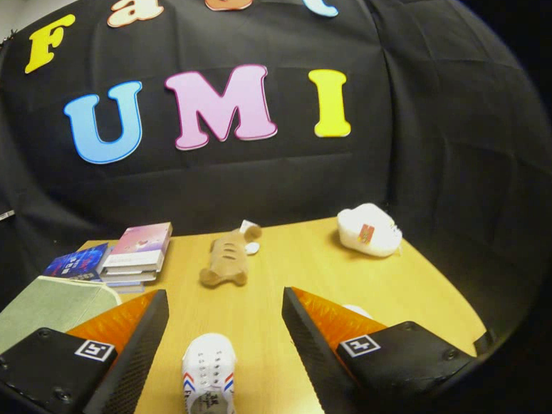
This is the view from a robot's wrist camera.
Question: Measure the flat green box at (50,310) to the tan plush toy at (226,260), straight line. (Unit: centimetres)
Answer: roughly 46.8 centimetres

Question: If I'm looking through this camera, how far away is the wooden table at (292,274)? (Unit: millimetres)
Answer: roughly 569 millimetres

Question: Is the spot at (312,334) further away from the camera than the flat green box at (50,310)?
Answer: no

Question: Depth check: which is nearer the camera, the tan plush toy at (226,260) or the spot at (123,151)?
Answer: the tan plush toy at (226,260)

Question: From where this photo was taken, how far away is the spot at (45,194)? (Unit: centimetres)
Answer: roughly 63.7 centimetres

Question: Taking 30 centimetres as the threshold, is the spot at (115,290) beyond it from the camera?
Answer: yes

